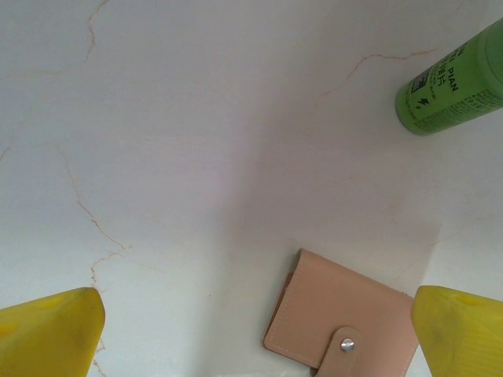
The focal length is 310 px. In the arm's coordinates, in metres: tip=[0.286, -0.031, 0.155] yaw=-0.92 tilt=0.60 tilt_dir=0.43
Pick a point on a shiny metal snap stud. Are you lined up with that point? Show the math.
Shiny metal snap stud: at (347, 345)
Going straight down, the gripper lands at: (228, 260)
Offset right in the picture: about 0.079 m
Offset up in the picture: about -0.056 m
Picture right, in the arm's axes = (cos(yaw), sin(yaw)) = (cos(-0.92), sin(-0.92)) = (0.606, -0.796)
Picture up, in the arm's axes = (-sin(yaw), cos(yaw)) = (0.796, 0.606)
Move = offset right * picture right + offset up * picture up = 0.079 * (0.606, -0.796) + (-0.056) * (0.796, 0.606) = (0.003, -0.097) m
Goal = tip + move = (0.286, -0.031) + (0.003, -0.097) = (0.289, -0.128) m
Length of the move = sqrt(0.003^2 + (-0.097)^2) = 0.097 m
Lined up (within 0.02 m)? 0.097 >= 0.02, so no
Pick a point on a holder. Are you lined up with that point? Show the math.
Holder: at (341, 322)
Going straight down, the gripper lands at: (228, 260)
Offset right in the picture: about 0.076 m
Offset up in the picture: about -0.043 m
Picture right, in the arm's axes = (cos(yaw), sin(yaw)) = (cos(-0.92), sin(-0.92)) = (0.606, -0.796)
Picture up, in the arm's axes = (-sin(yaw), cos(yaw)) = (0.796, 0.606)
Move = offset right * picture right + offset up * picture up = 0.076 * (0.606, -0.796) + (-0.043) * (0.796, 0.606) = (0.012, -0.087) m
Goal = tip + move = (0.286, -0.031) + (0.012, -0.087) = (0.298, -0.118) m
Length of the move = sqrt(0.012^2 + (-0.087)^2) = 0.088 m
Lined up (within 0.02 m)? 0.088 >= 0.02, so no
